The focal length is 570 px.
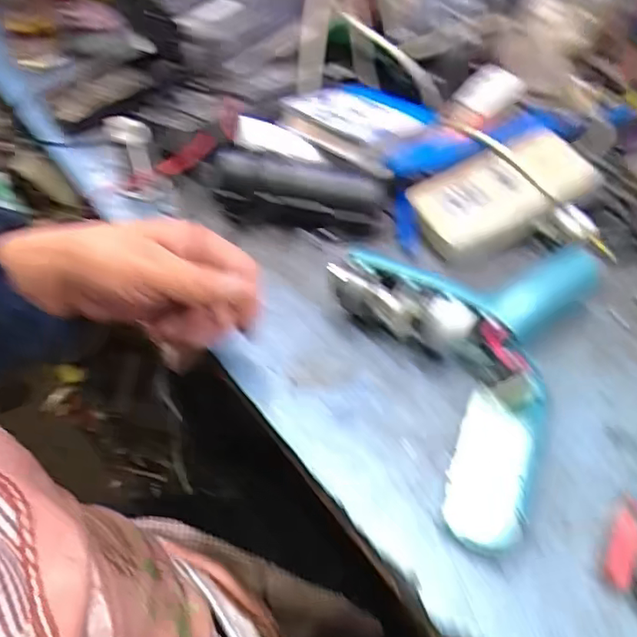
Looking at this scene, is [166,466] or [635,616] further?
[166,466]

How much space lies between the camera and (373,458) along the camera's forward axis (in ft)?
1.277

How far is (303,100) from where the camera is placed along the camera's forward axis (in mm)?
567

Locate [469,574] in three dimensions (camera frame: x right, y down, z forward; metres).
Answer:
(0.089, 0.150, 0.325)

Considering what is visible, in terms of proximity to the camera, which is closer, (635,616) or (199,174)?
(635,616)

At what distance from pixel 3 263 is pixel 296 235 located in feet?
0.827

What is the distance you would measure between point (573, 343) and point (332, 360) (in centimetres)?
19.5

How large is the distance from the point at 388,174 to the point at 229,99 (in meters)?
0.175

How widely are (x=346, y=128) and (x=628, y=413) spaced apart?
33.8cm

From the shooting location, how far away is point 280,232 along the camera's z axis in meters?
0.550

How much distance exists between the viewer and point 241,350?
0.436 meters

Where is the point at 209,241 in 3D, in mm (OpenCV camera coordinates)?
(-74, -51, 390)

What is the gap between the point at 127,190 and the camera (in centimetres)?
57.7

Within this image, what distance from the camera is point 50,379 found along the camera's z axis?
4.631ft

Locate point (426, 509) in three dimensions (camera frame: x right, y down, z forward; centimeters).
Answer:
(7.0, 12.4, 36.1)

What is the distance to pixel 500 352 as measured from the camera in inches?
16.00

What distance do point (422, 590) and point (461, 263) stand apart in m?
0.292

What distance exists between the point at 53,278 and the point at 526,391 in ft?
1.059

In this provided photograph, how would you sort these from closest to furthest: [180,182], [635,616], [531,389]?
[635,616] < [531,389] < [180,182]

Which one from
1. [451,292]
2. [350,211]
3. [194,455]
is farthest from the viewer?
[194,455]

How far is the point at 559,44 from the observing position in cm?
65.1

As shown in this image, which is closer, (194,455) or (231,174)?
(231,174)

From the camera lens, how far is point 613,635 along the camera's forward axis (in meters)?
0.307
